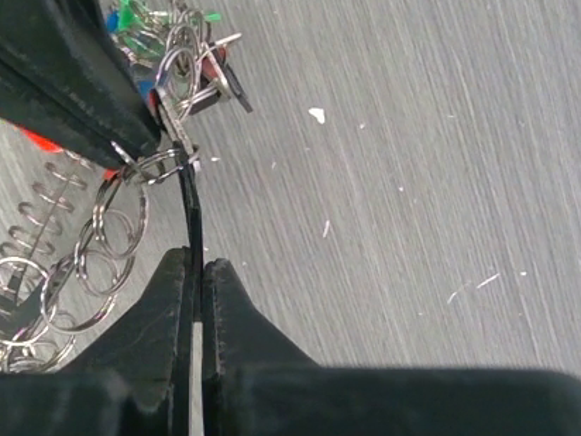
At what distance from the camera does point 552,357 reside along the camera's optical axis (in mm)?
424

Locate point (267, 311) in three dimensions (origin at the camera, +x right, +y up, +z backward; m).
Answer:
(-0.014, -0.053, -0.353)

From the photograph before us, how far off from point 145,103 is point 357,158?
228 mm

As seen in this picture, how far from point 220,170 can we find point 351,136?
78mm

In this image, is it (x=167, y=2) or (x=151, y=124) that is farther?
(x=167, y=2)

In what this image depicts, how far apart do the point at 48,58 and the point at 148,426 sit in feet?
0.26

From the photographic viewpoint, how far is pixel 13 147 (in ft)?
0.96

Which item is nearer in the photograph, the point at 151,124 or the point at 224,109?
the point at 151,124

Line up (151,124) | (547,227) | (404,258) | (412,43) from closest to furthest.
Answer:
(151,124) < (412,43) < (404,258) < (547,227)

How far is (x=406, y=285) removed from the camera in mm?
380

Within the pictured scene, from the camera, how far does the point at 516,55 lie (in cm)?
37.7

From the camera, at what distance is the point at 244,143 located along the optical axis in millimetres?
331

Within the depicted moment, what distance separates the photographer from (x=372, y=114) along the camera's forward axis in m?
0.35

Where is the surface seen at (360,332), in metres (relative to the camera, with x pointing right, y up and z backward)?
(0.040, -0.068, -0.375)

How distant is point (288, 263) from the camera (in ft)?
1.16

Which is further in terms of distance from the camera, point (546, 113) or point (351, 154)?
point (546, 113)

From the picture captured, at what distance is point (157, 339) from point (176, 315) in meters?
0.01

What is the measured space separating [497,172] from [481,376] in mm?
369

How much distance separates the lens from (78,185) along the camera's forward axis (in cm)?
30.4

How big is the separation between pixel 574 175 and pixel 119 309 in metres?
0.29

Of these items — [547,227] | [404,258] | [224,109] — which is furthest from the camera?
[547,227]

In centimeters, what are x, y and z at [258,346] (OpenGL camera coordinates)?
(-0.5, -1.8, -8.8)

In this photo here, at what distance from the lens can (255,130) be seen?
332mm
